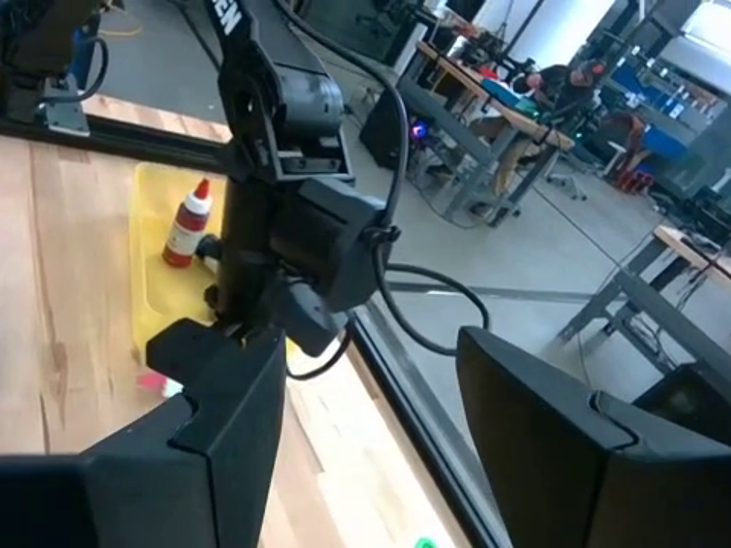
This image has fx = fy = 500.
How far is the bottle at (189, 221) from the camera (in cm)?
59.0
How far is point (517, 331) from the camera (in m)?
2.777
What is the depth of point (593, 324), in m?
3.255
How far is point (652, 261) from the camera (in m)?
2.684
